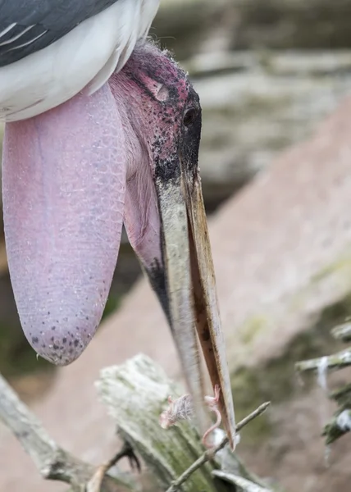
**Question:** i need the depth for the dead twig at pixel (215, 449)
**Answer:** 1.235 m

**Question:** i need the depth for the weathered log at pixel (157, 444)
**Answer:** 1.332 m

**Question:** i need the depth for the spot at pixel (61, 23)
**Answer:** 1.070 m

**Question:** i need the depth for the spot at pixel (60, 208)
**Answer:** 1.153 m

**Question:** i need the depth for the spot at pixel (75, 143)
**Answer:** 1.161 m

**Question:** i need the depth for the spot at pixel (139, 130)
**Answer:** 1.212 m

